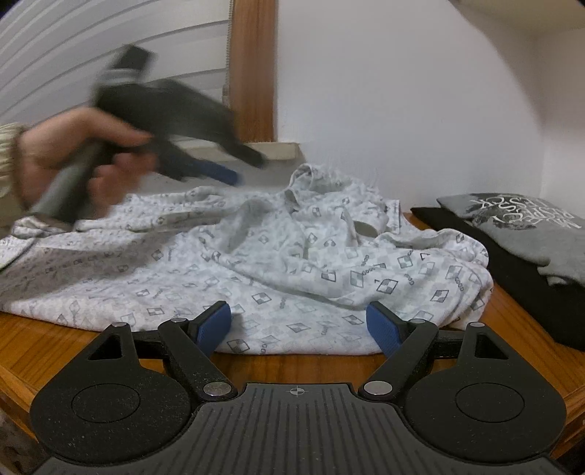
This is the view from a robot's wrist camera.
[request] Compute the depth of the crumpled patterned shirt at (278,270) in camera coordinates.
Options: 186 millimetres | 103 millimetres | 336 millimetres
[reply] 186 millimetres
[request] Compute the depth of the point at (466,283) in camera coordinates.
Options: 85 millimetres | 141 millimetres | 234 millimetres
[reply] 141 millimetres
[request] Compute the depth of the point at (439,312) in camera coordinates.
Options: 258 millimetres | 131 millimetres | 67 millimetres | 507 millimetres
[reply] 131 millimetres
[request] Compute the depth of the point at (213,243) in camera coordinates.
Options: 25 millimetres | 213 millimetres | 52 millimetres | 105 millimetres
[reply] 213 millimetres
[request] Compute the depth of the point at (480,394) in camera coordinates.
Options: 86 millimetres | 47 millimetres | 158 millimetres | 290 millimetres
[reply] 47 millimetres
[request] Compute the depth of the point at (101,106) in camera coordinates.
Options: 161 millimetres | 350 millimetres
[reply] 161 millimetres
